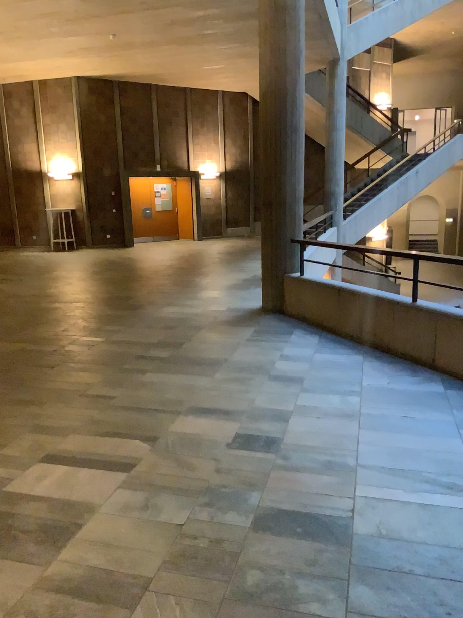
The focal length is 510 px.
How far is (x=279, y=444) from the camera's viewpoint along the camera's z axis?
311 centimetres

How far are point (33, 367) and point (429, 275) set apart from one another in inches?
143

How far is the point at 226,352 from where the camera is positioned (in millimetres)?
4926

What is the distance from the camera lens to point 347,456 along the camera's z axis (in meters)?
2.93

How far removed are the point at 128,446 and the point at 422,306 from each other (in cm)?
273

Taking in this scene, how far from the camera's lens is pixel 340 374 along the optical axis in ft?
14.0

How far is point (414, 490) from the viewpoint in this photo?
258 centimetres

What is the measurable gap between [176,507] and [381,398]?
1.86 meters

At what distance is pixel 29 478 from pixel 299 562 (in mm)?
1548

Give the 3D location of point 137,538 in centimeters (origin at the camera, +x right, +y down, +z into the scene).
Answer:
(-41, 105, 228)

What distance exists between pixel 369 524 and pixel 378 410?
1284 mm

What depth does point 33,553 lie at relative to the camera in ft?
7.24

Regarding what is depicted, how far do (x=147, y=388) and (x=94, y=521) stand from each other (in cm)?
169

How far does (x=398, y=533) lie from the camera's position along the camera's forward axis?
7.43 ft

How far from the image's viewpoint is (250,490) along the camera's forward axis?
2.64 metres

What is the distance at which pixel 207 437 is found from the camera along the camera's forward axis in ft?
10.7

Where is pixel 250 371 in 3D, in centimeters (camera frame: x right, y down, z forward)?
(17, 60, 441)

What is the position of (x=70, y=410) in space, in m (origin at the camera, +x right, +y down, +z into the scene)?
(-1.15, 0.78, 3.69)
